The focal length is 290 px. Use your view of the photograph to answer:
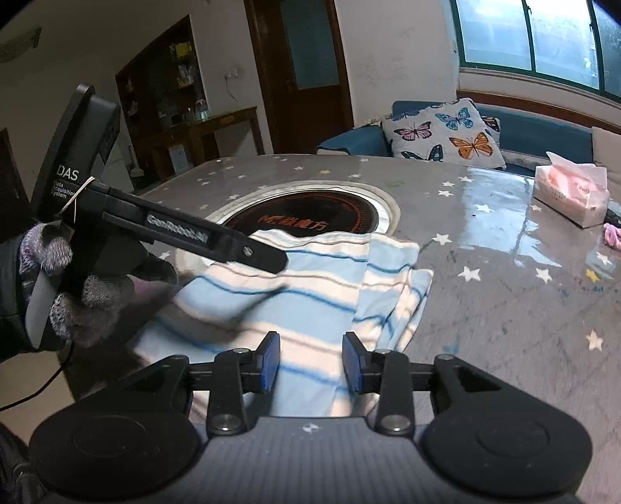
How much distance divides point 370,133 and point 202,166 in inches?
40.90

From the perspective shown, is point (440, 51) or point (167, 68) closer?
point (440, 51)

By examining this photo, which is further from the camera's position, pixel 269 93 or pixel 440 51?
pixel 269 93

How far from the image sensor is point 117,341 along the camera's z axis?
0.244 meters

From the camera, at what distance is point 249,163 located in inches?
29.42

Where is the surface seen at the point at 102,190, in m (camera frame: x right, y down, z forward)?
(-0.122, -0.046, 0.133)

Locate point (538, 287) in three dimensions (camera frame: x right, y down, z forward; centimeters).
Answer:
(22.1, 1.9, 21.5)

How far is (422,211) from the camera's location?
1.211 feet

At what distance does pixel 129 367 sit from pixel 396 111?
6.565ft

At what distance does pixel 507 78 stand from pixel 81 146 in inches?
101.47

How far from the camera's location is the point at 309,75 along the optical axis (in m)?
2.239

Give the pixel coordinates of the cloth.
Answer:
(311, 295)

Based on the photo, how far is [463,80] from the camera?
169.1 centimetres

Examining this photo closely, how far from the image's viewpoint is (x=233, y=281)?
10.43 inches

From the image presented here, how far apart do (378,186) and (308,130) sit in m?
2.286

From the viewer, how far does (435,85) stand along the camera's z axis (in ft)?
5.079

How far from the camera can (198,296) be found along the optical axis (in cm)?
25.2

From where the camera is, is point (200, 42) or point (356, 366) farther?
point (200, 42)
